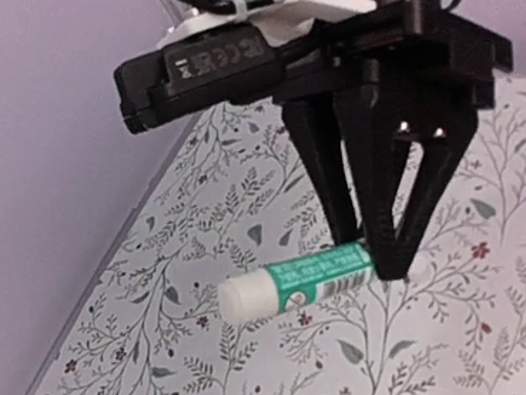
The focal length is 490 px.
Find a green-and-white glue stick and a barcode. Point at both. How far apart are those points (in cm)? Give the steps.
Green-and-white glue stick: pixel (278, 287), depth ≈ 17.3 cm
Barcode: pixel (347, 283), depth ≈ 18.5 cm
Gap in the image plane ≈ 2.9 cm
Depth gap = 18.5 - 17.3 = 1.2 cm
Distance = √(gap in the image plane² + depth gap²) = √(2.9² + 1.2²) = 3.1 cm
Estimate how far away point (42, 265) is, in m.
0.603
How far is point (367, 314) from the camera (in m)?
0.425
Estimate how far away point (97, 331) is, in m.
0.579
